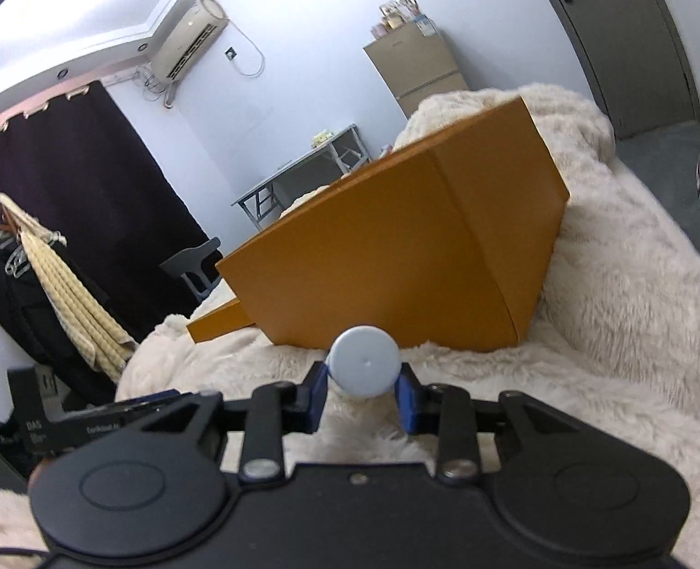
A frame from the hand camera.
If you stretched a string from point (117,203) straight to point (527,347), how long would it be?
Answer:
About 2.505 m
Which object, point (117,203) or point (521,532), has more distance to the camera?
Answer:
Point (117,203)
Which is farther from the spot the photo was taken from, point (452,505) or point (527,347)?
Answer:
Point (527,347)
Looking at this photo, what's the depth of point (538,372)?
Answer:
About 0.145 m
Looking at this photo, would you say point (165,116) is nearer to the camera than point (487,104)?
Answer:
No
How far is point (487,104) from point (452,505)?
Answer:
About 0.820 m
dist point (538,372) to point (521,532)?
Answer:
About 0.128 m
